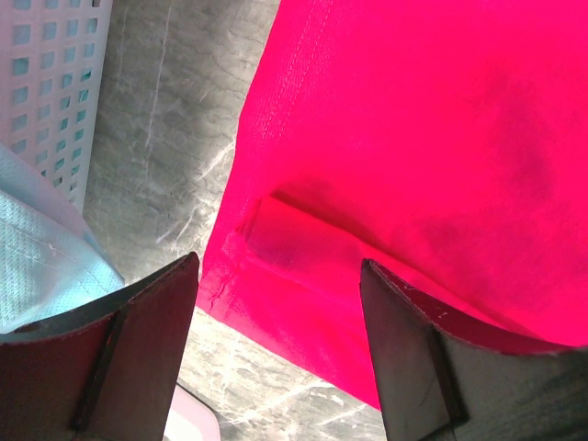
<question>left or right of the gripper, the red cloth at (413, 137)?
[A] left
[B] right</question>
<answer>[B]</answer>
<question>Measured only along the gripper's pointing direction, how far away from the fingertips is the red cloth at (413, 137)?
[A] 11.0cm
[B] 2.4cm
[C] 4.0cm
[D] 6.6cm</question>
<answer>[C]</answer>
